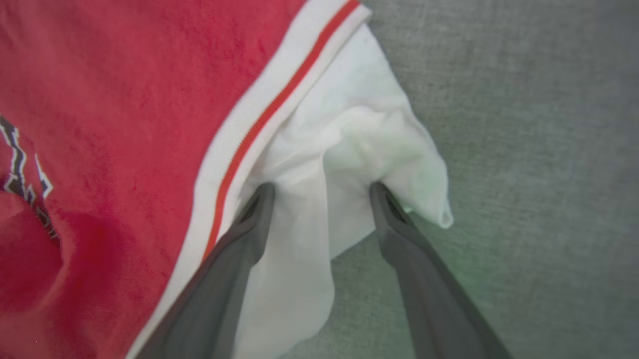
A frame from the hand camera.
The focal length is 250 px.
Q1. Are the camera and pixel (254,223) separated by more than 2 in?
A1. yes

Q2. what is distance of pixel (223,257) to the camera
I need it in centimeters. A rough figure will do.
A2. I'd say 7 cm.

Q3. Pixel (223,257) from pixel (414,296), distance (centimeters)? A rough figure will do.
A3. About 6 cm.

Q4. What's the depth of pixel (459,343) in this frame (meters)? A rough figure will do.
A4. About 0.05 m.

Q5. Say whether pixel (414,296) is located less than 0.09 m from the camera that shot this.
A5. yes

